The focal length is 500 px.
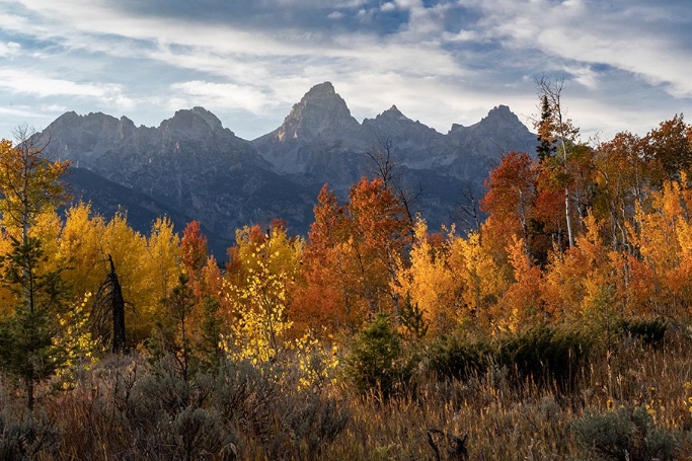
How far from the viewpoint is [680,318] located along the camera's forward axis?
45.7 ft

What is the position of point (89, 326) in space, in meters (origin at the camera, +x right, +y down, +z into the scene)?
(-7.10, 2.66, 13.78)

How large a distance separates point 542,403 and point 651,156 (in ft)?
141

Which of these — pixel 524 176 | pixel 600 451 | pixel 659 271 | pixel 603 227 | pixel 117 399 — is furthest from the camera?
pixel 603 227

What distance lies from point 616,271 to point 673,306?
784 centimetres

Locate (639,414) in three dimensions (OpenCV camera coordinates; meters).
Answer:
(2.27, 1.42, 3.89)

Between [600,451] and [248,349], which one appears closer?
[600,451]

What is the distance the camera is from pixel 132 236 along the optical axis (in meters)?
26.8

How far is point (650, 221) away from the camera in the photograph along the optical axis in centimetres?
2275

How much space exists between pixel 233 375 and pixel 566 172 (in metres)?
23.4

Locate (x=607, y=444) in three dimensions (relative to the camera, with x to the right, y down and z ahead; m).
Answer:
(1.93, 1.58, 3.73)

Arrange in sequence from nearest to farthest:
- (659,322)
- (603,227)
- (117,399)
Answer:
(117,399) < (659,322) < (603,227)

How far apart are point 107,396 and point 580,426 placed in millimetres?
4526

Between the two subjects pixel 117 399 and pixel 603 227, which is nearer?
pixel 117 399

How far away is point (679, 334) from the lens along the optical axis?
9500mm

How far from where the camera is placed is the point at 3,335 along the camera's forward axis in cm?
583

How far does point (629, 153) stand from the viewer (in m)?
40.0

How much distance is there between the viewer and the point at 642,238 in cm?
2226

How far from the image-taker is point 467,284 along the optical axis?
935 inches

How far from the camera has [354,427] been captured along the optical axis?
481 centimetres

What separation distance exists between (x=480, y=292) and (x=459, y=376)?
17168 mm

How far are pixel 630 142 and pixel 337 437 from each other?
44.0m

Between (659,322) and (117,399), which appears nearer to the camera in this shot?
(117,399)
